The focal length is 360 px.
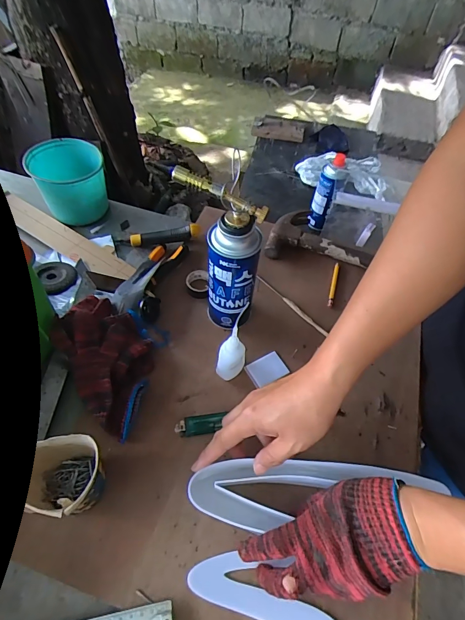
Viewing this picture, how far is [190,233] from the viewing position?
2.002 ft

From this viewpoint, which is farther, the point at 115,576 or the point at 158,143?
the point at 158,143

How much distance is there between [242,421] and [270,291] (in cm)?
26.4

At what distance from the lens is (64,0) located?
105.7 centimetres

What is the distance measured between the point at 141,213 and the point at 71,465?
47.3cm

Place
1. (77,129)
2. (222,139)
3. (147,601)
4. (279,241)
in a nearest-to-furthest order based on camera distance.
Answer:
(147,601), (279,241), (77,129), (222,139)

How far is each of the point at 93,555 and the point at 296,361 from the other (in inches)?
13.13

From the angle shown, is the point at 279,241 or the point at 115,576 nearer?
the point at 115,576

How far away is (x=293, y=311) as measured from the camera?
0.563 metres

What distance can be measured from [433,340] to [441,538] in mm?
267

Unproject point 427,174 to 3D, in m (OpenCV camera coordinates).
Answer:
(0.169, -0.118, 0.311)

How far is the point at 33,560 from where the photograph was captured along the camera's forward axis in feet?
1.194

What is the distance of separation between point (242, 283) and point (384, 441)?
0.273 m

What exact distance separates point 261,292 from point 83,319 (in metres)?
0.272

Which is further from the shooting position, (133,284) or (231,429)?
(133,284)

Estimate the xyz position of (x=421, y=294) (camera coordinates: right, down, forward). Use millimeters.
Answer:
(173, -14, 328)

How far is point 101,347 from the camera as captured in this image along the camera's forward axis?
47.1cm

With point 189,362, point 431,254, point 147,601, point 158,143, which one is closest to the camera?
point 431,254

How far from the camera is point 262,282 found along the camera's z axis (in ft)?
1.946

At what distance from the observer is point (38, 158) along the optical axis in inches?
25.00

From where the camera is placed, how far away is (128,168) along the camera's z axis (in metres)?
1.506

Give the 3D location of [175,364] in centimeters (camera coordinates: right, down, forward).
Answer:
(-8.1, 7.7, 50.5)

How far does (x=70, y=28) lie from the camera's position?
3.642 ft
